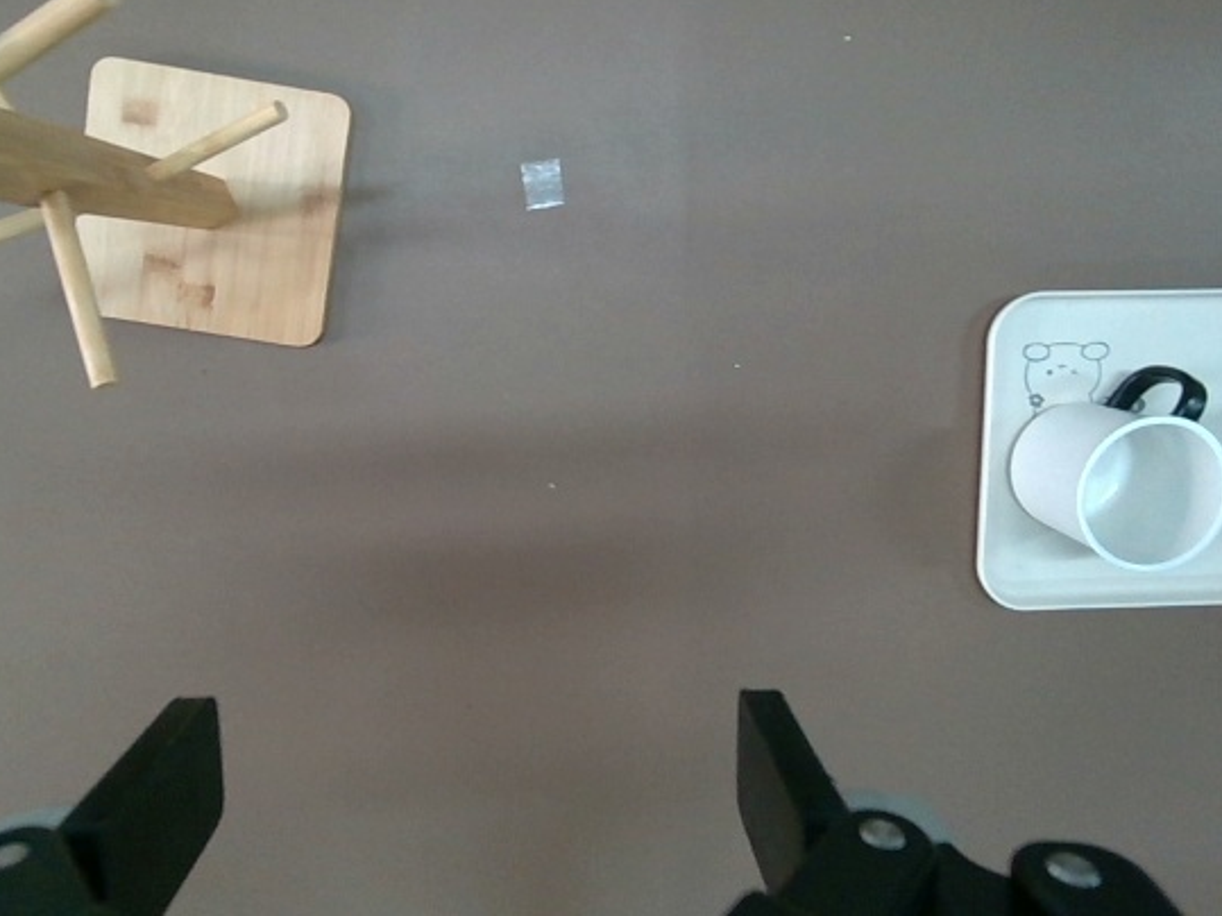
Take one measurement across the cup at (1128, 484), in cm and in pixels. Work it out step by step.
Physical span ~ 10.5 cm
Edges: (1094, 404), (1164, 569)
Span in pixels = sqrt((1164 - 1094)**2 + (569 - 404)**2) = 179 px
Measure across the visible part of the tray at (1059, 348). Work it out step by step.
Physical span ~ 21.7 cm
Edges: (1117, 293), (1117, 606)
Span in pixels = 606 - 293 = 313 px
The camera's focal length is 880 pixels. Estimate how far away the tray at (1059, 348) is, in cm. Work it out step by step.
Distance = focal length * physical span / span in pixels = 880 * 21.7 / 313 = 61.0 cm
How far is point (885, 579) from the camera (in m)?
0.605
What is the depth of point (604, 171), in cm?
56.6
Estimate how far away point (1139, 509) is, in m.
0.581
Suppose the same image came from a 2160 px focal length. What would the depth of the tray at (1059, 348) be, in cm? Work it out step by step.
Distance = focal length * physical span / span in pixels = 2160 * 21.7 / 313 = 149.8 cm
